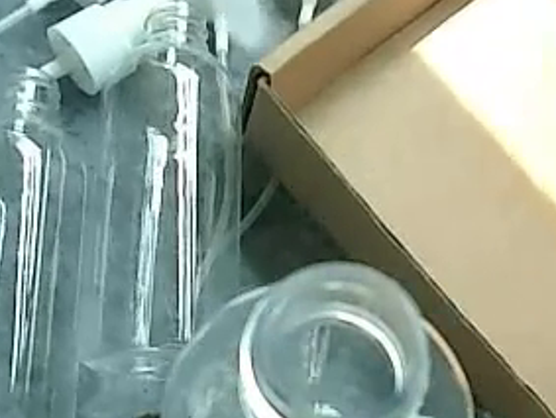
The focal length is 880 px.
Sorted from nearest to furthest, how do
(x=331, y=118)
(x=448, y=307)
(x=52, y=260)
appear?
(x=448, y=307) < (x=52, y=260) < (x=331, y=118)

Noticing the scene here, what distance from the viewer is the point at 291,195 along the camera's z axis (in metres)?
0.288

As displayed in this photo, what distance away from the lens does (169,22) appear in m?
0.291

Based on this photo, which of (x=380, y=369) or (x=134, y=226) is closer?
(x=380, y=369)

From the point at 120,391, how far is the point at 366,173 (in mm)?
105

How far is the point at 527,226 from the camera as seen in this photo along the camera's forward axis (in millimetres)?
294

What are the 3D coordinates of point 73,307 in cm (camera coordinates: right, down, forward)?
(-6.0, 2.9, 26.4)

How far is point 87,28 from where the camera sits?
10.95 inches

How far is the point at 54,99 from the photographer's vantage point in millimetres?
288

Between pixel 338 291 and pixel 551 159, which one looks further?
pixel 551 159

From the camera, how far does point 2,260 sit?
26.7 cm

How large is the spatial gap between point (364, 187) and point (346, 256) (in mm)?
25

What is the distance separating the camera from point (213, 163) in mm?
288

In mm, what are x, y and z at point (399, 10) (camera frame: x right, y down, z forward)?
(40, -64, 293)

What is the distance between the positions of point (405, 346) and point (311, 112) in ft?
0.621

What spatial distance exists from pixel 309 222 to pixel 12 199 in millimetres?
90

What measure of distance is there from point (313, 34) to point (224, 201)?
6.0 centimetres

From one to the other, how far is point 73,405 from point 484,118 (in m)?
0.165

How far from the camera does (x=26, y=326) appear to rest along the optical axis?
0.260m

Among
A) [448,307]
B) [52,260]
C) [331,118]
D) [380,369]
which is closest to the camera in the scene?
[380,369]

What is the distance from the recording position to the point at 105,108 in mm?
290

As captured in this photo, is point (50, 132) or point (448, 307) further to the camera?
point (50, 132)

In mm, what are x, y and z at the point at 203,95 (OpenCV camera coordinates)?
(-24, -37, 296)
